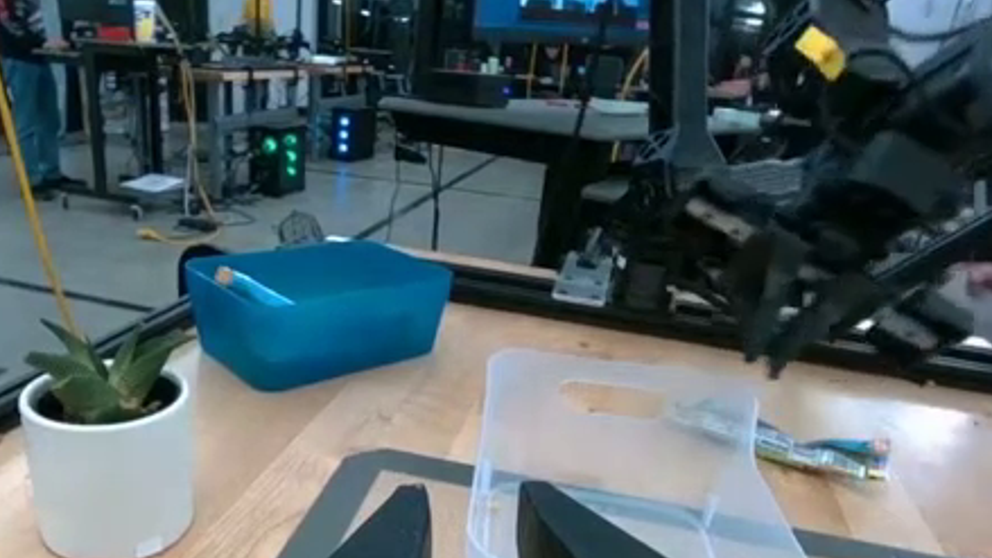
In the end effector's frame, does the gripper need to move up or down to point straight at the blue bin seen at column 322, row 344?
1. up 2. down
2
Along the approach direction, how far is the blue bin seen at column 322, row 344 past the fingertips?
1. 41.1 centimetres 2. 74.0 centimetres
1
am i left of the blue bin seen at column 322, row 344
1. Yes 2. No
2
